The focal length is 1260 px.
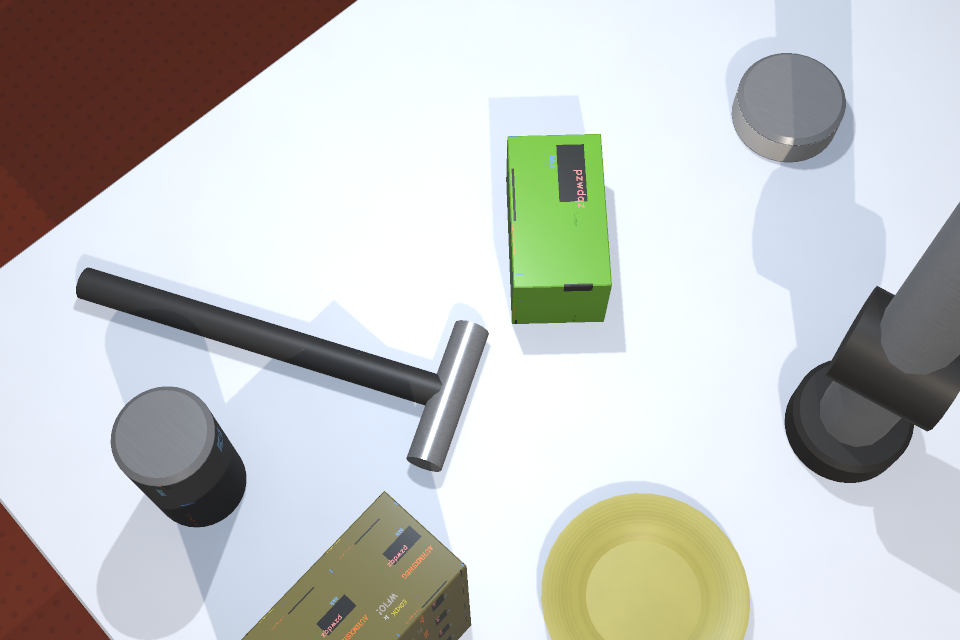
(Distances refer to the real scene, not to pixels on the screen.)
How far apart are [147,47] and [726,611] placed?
64.06 inches

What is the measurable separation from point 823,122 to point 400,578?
523 millimetres

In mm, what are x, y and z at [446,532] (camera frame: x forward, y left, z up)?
(893, 24, -151)

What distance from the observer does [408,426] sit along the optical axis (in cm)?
92.3

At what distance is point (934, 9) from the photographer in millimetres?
1060

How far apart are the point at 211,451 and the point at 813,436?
0.413 m

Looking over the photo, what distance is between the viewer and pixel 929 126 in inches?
40.04

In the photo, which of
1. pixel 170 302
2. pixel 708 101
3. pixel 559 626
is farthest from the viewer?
pixel 708 101

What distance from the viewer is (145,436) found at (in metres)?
0.794

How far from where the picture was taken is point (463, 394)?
35.85 inches

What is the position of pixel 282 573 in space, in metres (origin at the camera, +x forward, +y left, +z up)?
(0.882, 0.139, -0.178)

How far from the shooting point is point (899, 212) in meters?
0.987

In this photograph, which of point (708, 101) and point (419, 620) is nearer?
point (419, 620)

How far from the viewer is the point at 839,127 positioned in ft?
3.337

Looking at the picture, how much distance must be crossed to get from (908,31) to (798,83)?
134 mm

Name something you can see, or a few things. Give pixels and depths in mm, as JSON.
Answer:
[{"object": "can", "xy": [179, 456], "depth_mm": 789}, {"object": "hammer", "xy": [316, 354], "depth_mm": 918}]

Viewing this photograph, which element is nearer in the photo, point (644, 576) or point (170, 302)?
point (644, 576)

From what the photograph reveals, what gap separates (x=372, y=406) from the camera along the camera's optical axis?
929 mm
